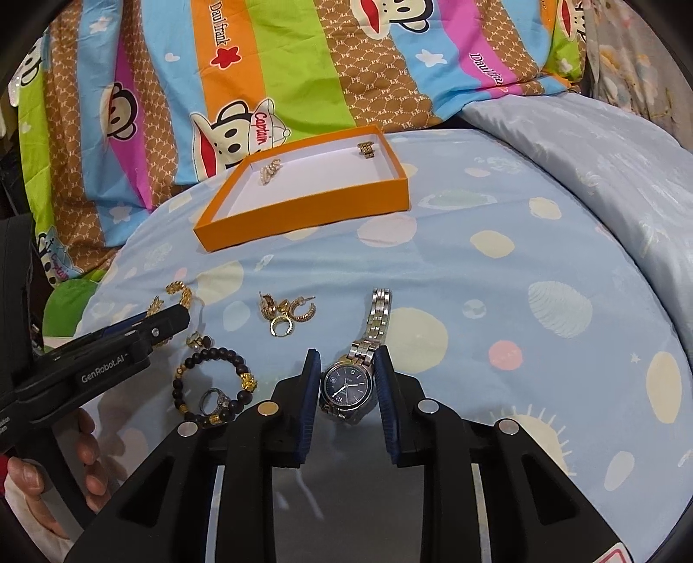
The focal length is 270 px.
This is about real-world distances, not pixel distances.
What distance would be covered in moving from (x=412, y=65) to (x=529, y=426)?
60.7 cm

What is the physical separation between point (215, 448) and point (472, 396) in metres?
0.116

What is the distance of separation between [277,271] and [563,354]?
0.207 m

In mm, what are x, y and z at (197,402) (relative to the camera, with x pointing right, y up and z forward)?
(-100, -73, 147)

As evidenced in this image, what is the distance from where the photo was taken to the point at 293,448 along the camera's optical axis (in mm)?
64

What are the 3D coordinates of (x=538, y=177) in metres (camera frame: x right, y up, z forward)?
(0.219, 0.131, 0.232)

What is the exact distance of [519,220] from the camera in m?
0.190

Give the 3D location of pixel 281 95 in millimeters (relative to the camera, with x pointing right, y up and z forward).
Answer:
(-131, 386, 415)

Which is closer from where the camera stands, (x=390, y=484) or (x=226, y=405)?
(x=390, y=484)

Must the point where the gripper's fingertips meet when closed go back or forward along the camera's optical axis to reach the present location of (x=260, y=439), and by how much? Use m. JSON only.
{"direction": "back", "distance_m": 0.066}

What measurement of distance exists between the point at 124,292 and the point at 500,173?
1.562 feet

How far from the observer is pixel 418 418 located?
0.074 meters

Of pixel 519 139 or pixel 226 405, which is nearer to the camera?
pixel 226 405

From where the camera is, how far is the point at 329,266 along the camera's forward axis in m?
0.198

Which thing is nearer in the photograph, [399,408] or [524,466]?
[524,466]

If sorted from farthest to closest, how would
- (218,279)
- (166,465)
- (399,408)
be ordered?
1. (218,279)
2. (399,408)
3. (166,465)

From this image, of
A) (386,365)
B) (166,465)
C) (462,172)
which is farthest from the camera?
(462,172)

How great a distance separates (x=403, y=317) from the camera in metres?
0.157

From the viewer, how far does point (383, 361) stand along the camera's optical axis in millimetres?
112

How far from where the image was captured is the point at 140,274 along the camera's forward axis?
27.0cm

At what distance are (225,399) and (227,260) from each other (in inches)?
5.39

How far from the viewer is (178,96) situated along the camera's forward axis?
0.373 metres

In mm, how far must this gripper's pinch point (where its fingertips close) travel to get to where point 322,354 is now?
29

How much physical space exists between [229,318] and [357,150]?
298 millimetres

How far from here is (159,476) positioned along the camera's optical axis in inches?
1.76

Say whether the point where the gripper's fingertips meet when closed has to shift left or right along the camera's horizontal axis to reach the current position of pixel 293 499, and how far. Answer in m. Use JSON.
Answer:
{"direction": "left", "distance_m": 0.028}

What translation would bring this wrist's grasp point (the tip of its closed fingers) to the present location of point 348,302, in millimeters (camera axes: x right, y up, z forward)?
(-1, 29, 45)
